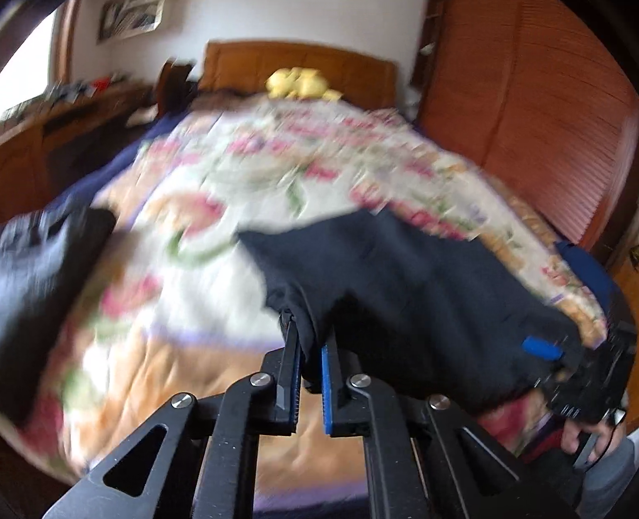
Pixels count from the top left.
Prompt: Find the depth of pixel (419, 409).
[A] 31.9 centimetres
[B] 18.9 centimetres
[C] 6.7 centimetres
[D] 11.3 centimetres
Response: [C] 6.7 centimetres

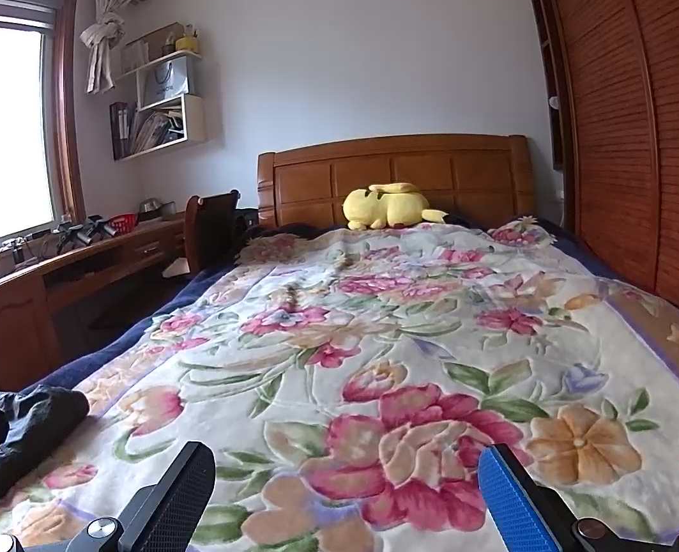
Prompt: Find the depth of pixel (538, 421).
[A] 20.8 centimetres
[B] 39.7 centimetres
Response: [B] 39.7 centimetres

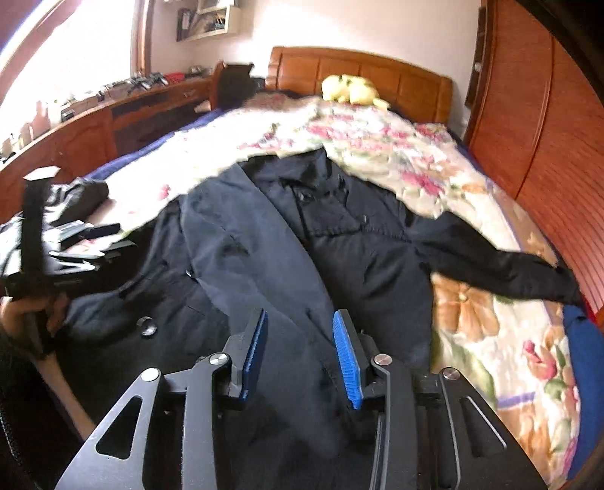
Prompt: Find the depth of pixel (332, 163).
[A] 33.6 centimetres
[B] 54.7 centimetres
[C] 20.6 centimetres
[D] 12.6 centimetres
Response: [B] 54.7 centimetres

